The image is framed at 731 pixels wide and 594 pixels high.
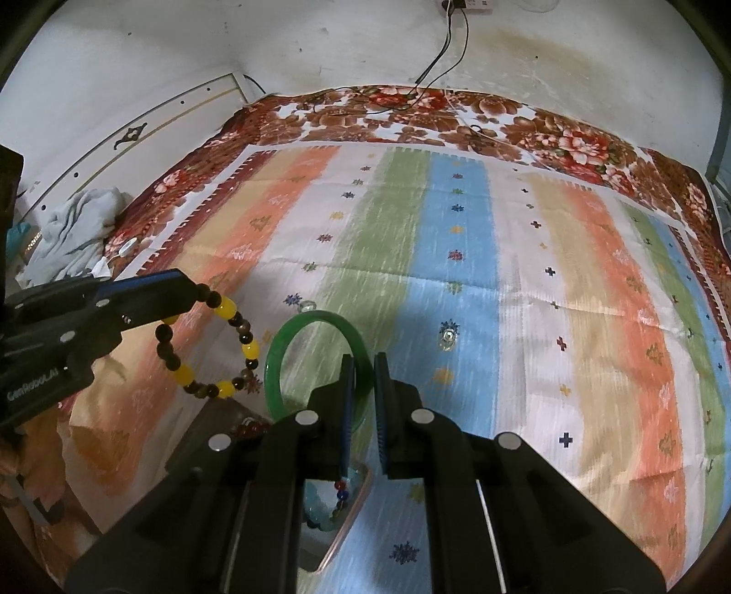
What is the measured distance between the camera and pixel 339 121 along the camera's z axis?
2.420ft

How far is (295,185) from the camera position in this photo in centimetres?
52.1

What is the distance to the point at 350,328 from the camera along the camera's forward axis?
130 mm

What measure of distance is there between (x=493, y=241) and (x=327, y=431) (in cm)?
38.6

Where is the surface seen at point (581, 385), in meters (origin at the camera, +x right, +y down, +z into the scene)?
(0.241, 0.101, 0.232)

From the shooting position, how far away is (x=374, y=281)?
1.155ft

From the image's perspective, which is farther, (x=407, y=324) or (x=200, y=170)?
(x=200, y=170)

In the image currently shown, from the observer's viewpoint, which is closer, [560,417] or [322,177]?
[560,417]

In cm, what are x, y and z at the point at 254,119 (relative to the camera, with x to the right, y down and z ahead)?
(-40.6, -64.2, 82.2)

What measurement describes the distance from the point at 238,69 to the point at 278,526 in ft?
4.761

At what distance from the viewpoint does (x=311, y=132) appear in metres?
0.718

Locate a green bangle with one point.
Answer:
[274,366]

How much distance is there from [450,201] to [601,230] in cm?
32.1

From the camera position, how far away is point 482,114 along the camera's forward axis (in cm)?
69.5

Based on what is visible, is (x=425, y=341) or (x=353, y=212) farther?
(x=353, y=212)

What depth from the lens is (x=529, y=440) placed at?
0.680ft

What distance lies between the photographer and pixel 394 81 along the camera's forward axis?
81.2 cm

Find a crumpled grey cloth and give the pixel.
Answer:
(73,233)

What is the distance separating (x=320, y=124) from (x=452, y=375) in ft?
2.629

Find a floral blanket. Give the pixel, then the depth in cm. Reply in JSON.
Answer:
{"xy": [457, 114], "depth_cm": 71.2}
